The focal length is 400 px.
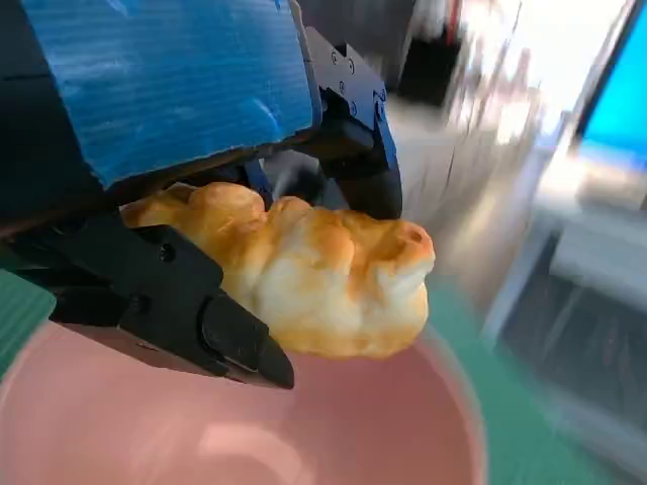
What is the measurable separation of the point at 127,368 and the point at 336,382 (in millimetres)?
116

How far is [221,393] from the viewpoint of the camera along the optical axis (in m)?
0.237

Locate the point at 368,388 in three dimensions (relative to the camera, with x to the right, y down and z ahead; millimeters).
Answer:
(27, 83, 229)

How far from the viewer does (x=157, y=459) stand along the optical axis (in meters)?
0.210

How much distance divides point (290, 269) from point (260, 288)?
11 millimetres

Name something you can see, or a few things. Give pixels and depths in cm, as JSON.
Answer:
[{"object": "bread", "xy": [312, 278], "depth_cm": 12.1}]

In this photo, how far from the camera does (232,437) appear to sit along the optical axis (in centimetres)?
23.4

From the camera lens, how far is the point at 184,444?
0.222 metres

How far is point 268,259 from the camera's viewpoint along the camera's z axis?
122mm

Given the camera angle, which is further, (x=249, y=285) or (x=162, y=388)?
(x=162, y=388)

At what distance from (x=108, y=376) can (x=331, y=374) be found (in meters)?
0.120

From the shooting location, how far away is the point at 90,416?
7.08 inches

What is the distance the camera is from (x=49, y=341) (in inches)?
6.14

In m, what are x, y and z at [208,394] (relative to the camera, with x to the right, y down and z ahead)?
(-0.067, 0.088, 0.233)

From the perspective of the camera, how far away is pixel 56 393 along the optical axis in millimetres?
161
